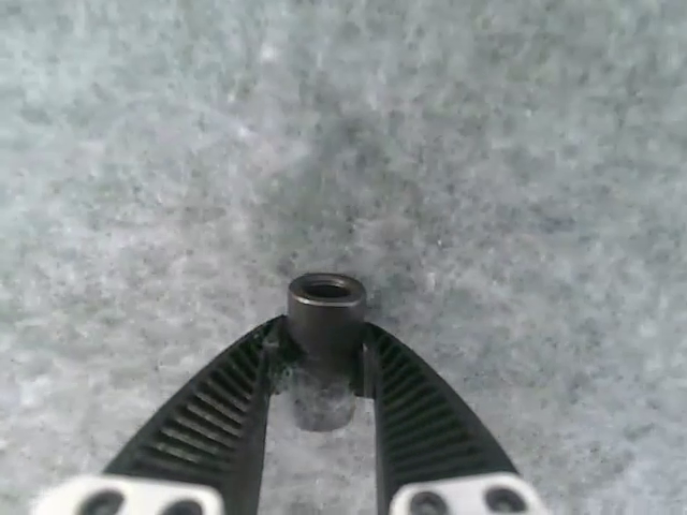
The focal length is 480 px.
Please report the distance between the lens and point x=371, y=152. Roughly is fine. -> Estimated at 12cm.
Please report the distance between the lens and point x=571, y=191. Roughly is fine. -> Estimated at 12cm.
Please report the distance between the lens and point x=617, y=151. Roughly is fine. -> Estimated at 12cm.
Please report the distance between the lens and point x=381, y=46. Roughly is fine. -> Estimated at 11cm.
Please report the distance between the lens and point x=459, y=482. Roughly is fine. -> Estimated at 8cm.
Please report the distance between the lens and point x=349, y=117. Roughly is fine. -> Estimated at 11cm.
